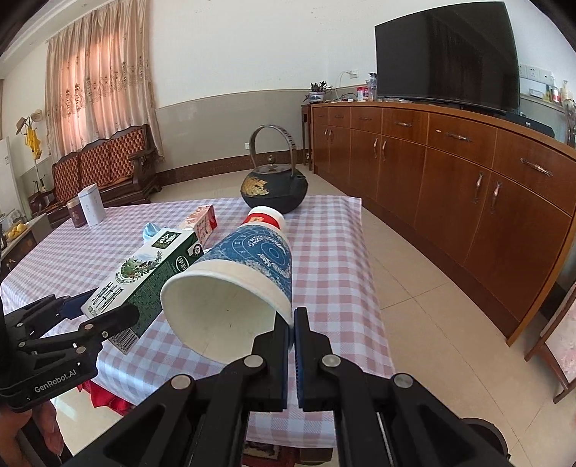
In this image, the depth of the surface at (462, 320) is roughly 70.0 centimeters.
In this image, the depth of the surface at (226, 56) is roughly 207.5 centimeters.
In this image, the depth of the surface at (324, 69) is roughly 238.5 centimeters.
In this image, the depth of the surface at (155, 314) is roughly 16.8 centimeters.
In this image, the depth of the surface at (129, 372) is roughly 18.5 centimeters.
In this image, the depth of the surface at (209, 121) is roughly 240.2 centimeters.
